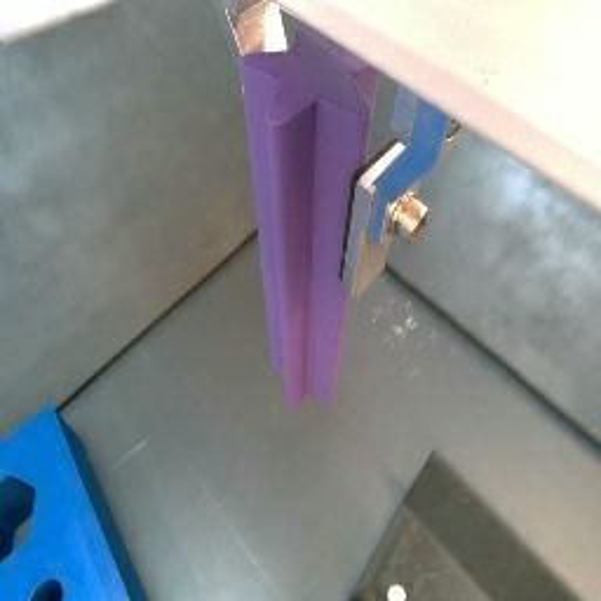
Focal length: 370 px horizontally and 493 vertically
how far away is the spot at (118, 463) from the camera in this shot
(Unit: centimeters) 30.1 centimeters
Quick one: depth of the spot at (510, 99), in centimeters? 6.5 centimeters
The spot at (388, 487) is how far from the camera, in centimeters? 29.8 centimeters
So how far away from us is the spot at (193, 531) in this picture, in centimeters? 27.8 centimeters
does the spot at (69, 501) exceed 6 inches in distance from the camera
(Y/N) Y
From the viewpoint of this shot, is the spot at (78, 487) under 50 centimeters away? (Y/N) Y
